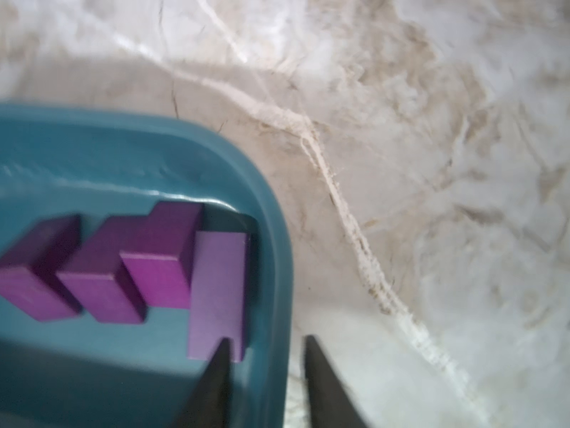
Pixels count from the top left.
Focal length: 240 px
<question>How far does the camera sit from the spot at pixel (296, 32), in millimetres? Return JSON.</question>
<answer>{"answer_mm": 156}</answer>
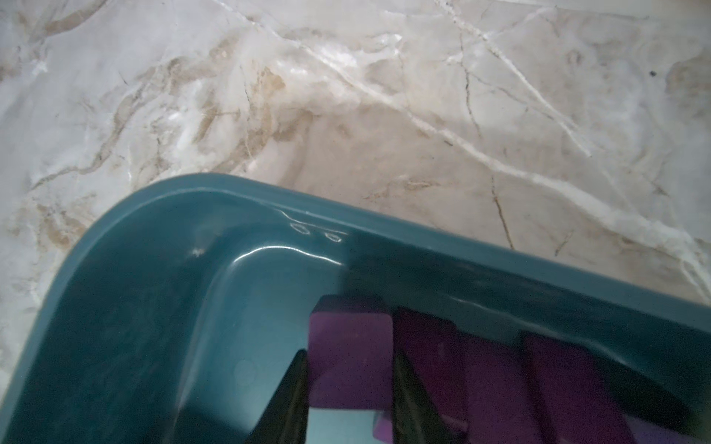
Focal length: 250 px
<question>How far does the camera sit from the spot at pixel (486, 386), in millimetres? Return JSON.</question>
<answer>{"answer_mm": 103}</answer>
